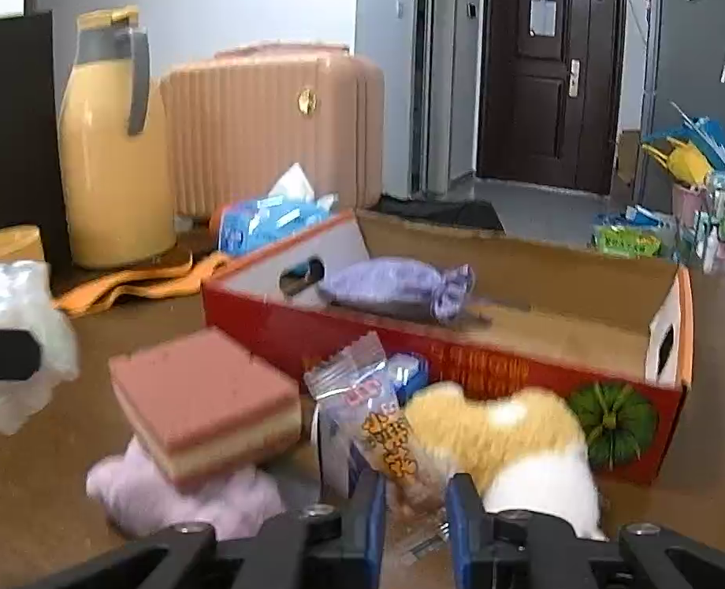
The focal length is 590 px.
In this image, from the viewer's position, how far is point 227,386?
27.7cm

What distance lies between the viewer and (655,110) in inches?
105.60

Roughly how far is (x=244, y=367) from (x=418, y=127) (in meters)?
3.769

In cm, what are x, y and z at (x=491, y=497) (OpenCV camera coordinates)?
(5.9, 9.3, 25.4)

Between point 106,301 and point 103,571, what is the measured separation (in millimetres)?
540

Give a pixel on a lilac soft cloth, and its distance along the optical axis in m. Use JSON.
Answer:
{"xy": [154, 492], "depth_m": 0.251}

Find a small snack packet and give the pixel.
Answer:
[378,417]

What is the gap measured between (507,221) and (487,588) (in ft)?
12.589

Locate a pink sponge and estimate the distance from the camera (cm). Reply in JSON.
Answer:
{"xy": [201, 402], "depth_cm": 26.7}

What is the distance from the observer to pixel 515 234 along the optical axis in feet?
11.548

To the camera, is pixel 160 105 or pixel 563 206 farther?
pixel 563 206

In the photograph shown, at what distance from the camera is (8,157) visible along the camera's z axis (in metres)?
0.580

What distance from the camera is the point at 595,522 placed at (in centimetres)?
23.1

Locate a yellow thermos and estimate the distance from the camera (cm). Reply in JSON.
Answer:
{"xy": [115, 150], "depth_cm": 62.8}

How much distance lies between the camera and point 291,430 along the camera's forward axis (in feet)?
0.879

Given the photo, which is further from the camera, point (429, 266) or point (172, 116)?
point (172, 116)

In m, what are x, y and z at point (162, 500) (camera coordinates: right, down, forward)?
(-0.093, 0.092, 0.247)

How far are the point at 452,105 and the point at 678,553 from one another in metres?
4.534

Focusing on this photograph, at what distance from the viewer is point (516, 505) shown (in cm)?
23.7

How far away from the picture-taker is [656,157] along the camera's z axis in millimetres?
2588

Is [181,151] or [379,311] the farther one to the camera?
[181,151]

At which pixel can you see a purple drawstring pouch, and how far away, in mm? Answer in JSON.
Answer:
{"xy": [391, 284], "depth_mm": 499}

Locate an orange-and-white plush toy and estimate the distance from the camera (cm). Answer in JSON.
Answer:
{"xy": [516, 433], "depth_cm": 27.1}
